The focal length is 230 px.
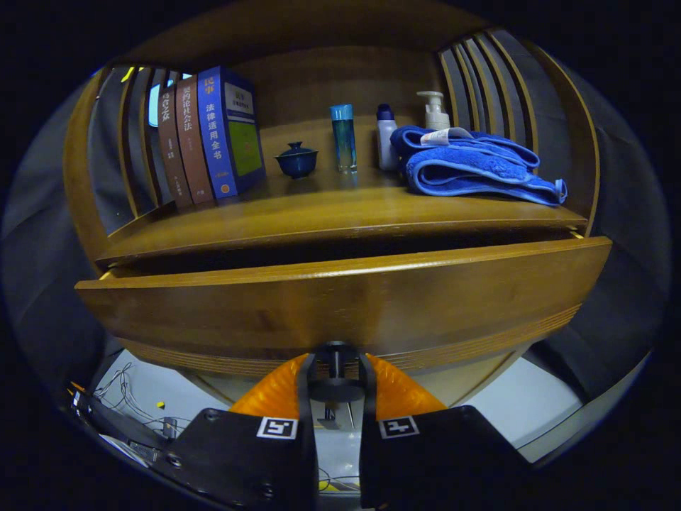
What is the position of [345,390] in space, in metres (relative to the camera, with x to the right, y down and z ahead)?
(0.003, 0.081, 0.103)

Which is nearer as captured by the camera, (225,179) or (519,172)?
(519,172)

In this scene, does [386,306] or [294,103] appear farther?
[294,103]

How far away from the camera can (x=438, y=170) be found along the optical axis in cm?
19.2

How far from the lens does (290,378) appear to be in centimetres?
10.2

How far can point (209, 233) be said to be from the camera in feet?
0.524

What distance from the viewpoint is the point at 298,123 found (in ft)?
1.307

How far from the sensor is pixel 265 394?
86mm

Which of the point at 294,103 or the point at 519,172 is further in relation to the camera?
the point at 294,103

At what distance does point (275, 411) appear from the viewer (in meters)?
0.074

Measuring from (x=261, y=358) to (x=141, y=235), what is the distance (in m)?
0.212

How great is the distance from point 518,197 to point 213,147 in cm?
39.7

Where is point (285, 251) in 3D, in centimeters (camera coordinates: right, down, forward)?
(-3.4, -0.3, 14.2)

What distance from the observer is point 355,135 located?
16.19 inches

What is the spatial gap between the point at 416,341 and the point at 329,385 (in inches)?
2.60

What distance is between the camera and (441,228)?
0.452ft
